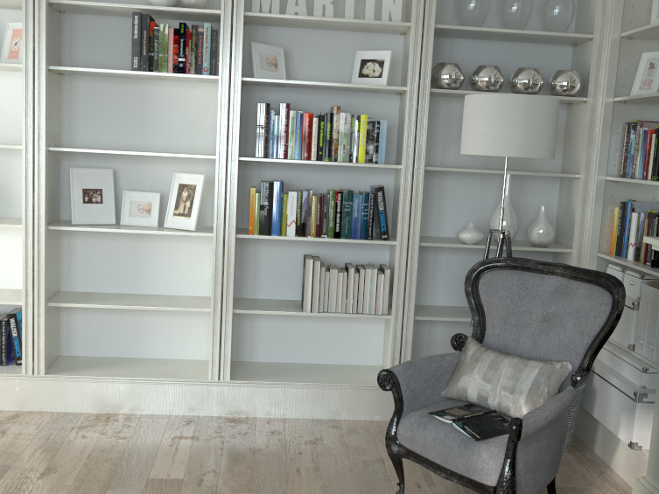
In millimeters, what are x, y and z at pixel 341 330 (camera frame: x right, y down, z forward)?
(72, 489, 4555)

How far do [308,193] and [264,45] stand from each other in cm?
81

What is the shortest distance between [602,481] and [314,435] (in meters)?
1.40

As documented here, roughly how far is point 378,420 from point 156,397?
1206mm

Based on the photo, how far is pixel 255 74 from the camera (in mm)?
4032

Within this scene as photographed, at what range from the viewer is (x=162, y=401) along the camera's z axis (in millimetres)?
4129

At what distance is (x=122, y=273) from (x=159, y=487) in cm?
150

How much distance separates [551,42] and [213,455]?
2864mm

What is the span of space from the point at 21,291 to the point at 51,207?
0.54 m

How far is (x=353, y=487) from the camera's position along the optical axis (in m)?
3.39

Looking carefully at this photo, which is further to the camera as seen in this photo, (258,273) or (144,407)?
(258,273)

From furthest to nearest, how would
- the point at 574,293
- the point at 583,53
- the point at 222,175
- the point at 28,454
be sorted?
the point at 583,53 > the point at 222,175 > the point at 28,454 > the point at 574,293

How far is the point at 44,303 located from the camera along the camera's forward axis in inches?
158

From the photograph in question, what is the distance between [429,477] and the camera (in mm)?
3535

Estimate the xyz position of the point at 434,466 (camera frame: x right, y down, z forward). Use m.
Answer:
(0.42, 0.87, 3.07)

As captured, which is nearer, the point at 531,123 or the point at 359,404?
the point at 531,123

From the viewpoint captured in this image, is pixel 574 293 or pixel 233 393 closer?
pixel 574 293

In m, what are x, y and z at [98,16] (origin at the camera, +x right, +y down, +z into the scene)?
(-1.25, -1.25, 4.21)

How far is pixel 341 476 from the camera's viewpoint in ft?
11.5

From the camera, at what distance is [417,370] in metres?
3.29

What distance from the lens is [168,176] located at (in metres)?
4.36

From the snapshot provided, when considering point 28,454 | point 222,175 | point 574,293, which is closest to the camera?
point 574,293

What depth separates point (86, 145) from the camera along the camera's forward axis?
430cm
